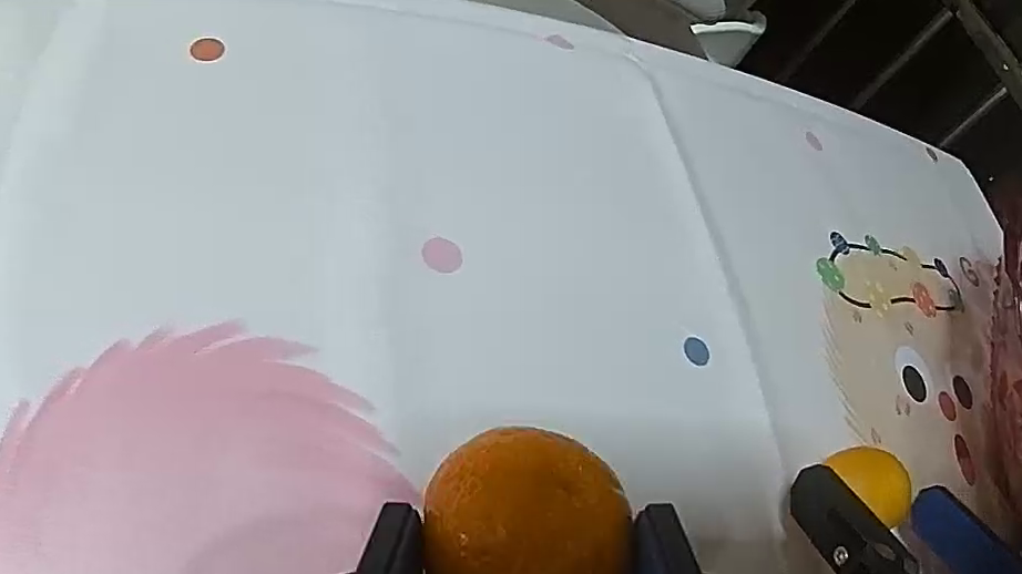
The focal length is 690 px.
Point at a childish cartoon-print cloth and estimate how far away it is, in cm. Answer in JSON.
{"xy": [130, 278], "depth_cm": 16.0}
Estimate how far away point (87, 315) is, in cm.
15.1
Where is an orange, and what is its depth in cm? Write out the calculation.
Location: (523, 513)
Edge pixels: (423, 534), (629, 534)
Size in the image = 629 − 423 = 206 px
Physical size ≈ 3.5 cm
Distance = focal length × physical size ÷ size in the image = 690 × 3.5 ÷ 206 = 11.7 cm
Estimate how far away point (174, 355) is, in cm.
15.7
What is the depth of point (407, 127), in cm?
21.9
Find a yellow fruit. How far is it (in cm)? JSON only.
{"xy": [875, 473], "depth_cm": 19.8}
